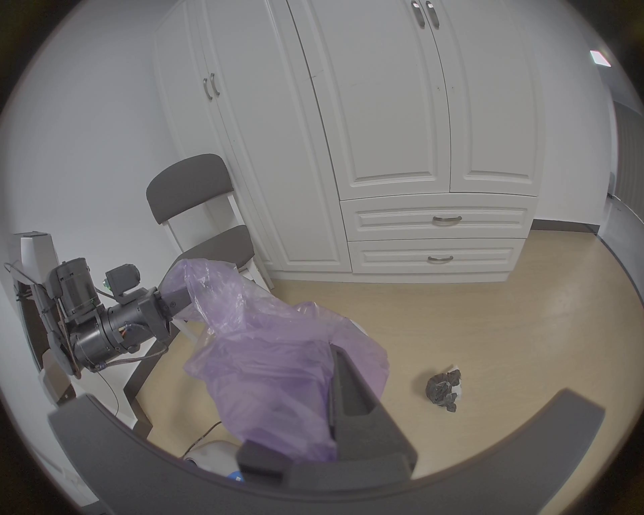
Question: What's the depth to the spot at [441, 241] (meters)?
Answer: The spot at [441, 241] sits 0.608 m from the camera.

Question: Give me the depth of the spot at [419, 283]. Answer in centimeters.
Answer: The distance from the camera to the spot at [419, 283] is 77.8 cm.

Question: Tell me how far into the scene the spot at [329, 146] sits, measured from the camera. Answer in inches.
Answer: The spot at [329, 146] lies at roughly 20.6 in from the camera.

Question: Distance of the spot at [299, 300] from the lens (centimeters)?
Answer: In this image, the depth of the spot at [299, 300] is roughly 89.6 cm.

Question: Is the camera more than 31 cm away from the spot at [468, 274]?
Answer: Yes

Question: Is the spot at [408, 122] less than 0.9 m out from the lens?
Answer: Yes

